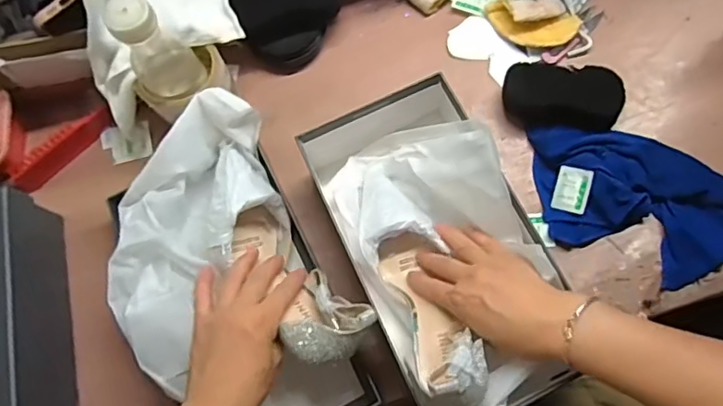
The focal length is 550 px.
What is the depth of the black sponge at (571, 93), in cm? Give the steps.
Edges: (501, 97), (626, 97)
Actual span: about 13.8 cm
Span in pixels = 626 - 501 = 125 px
Depth = focal length * actual span / span in pixels = 550 * 13.8 / 125 = 60.7 cm
